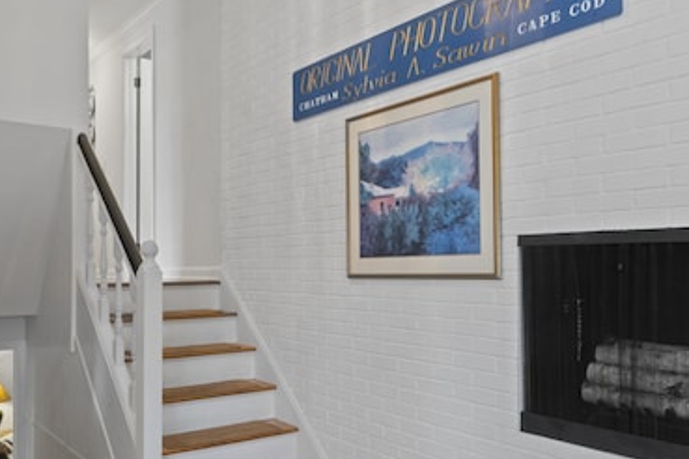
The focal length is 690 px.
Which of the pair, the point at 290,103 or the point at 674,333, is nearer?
the point at 674,333

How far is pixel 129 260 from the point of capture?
10.7 ft

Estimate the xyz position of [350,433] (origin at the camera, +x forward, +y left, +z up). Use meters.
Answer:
(3.53, -0.02, -1.06)

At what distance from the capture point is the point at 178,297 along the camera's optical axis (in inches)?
172

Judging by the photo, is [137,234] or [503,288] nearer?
[503,288]

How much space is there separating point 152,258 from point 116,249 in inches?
18.5

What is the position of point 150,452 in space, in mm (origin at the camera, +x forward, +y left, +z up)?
(3069, 901, -1036)

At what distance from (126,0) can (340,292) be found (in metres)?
3.06

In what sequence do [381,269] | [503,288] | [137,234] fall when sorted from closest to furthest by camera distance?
[503,288] → [381,269] → [137,234]

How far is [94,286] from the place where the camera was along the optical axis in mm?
3801

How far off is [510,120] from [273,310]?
74.8 inches

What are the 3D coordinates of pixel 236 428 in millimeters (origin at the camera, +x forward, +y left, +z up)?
(3726, 604, -1105)

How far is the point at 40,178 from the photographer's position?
4010 mm

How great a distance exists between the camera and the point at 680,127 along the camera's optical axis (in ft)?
7.60

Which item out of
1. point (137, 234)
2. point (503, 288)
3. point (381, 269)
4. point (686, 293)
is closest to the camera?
point (686, 293)

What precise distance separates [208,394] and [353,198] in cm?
133

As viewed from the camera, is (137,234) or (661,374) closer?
(661,374)

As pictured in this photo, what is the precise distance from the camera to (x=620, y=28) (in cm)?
248

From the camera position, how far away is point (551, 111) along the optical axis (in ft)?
8.79

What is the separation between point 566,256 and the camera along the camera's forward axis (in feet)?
8.51

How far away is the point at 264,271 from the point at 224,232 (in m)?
0.53

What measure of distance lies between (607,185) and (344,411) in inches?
70.4

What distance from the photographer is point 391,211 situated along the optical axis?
3326 mm
